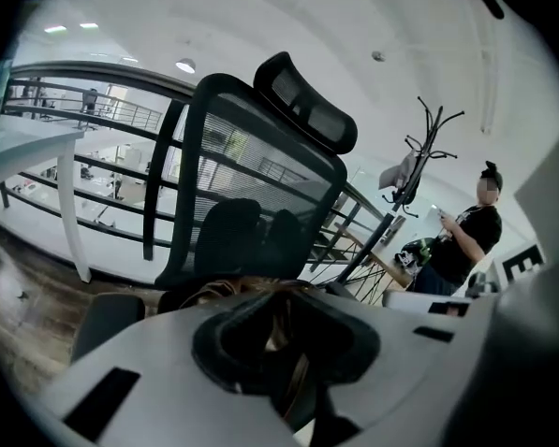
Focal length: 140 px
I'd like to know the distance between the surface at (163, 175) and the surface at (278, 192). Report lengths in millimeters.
My estimate is 526 mm.
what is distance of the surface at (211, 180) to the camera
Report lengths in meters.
0.266 m from the camera.
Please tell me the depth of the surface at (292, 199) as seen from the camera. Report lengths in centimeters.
Somewhere near 39.8 cm.
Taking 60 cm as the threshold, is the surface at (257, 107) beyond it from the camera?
No
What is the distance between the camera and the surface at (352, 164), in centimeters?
I'd say 331.3 cm.
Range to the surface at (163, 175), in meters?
Estimated at 0.486 m.
